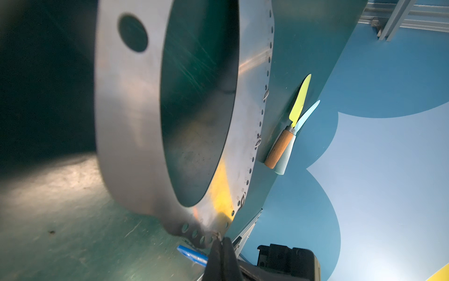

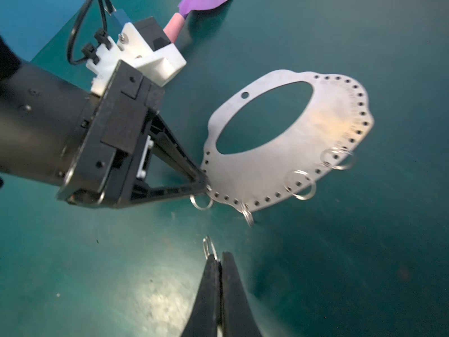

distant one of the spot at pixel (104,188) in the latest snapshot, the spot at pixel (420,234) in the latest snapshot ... The spot at pixel (420,234) in the latest snapshot.
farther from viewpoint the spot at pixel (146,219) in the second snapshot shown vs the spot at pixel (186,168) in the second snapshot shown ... The spot at pixel (146,219) in the second snapshot shown.
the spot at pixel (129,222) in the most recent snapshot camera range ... 19 cm.
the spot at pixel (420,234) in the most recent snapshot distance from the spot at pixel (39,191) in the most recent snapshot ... 39 cm.
